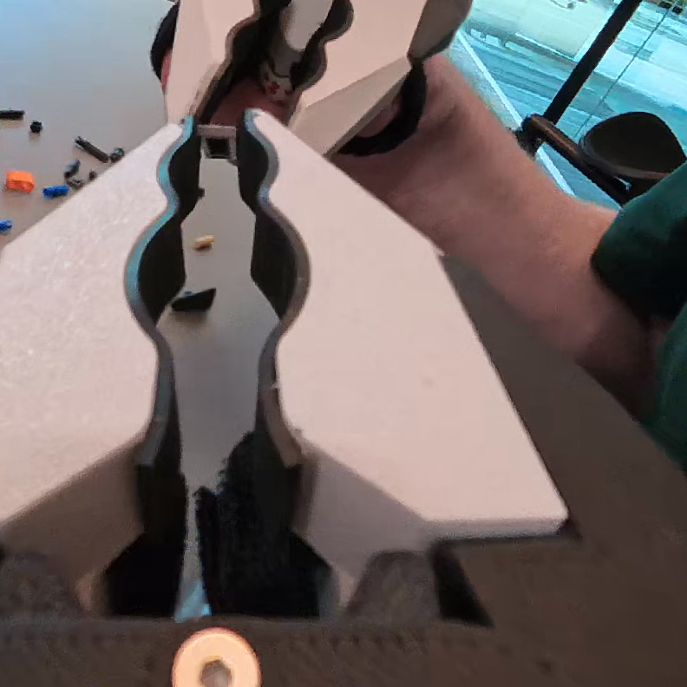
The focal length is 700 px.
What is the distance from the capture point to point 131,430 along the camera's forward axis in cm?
7.2

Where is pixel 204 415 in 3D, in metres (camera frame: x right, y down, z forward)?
(-0.063, 0.028, 0.314)

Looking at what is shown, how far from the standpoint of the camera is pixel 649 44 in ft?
13.440

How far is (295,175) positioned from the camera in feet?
0.357

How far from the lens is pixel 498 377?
0.084 m

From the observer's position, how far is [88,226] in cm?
9.4

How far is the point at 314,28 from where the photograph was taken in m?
0.225

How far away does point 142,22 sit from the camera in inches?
22.08

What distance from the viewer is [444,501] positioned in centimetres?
7.2

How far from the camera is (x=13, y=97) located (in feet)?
1.318
